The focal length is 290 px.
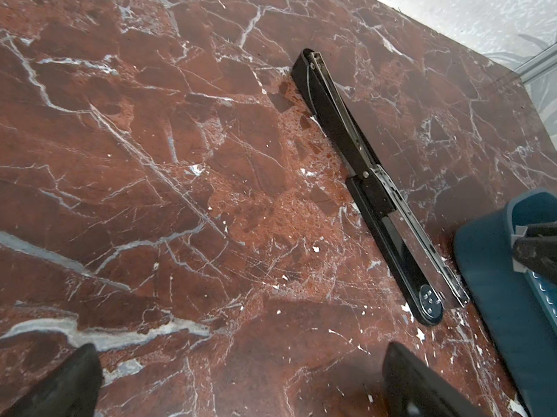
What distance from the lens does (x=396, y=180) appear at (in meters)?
0.357

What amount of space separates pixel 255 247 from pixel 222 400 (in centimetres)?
10.0

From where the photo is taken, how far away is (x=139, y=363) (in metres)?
0.169

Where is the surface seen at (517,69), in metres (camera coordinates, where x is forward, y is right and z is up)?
(0.755, 0.563, 0.313)

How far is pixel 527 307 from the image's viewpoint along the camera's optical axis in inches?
11.98

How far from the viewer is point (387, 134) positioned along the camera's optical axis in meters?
0.381

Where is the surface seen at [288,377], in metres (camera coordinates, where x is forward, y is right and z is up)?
(0.214, 0.005, -0.114)

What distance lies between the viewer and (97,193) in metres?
0.184

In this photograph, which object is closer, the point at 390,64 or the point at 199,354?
the point at 199,354

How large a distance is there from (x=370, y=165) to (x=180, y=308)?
0.216m

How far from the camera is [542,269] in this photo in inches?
8.22

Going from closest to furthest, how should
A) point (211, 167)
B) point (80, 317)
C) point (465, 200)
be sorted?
point (80, 317) → point (211, 167) → point (465, 200)

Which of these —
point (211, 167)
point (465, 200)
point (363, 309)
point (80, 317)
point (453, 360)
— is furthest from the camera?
point (465, 200)

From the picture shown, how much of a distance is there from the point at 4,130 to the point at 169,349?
0.174 meters

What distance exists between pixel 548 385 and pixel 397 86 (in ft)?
1.150

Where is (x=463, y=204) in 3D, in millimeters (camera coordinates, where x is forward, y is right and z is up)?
(410, 237, 6)

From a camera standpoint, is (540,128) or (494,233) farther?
(540,128)

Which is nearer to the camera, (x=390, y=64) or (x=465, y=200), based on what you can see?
(x=465, y=200)

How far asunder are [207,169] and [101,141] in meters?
0.083

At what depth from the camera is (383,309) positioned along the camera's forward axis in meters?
0.280

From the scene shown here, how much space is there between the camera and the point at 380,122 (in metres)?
0.382

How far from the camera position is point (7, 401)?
0.436 feet

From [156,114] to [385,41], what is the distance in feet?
1.305
